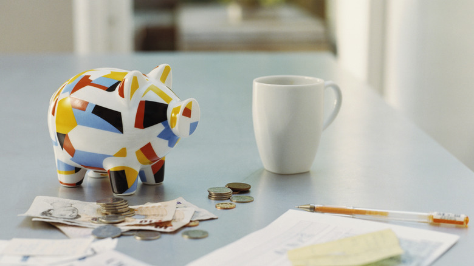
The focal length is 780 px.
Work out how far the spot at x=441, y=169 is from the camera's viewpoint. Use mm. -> 821 mm
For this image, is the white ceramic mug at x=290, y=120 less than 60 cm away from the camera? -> no
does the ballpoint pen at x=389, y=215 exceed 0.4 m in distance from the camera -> yes
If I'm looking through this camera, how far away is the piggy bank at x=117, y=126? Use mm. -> 701 mm
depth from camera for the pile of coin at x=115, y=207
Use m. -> 0.681 m
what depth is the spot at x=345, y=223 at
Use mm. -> 669 mm
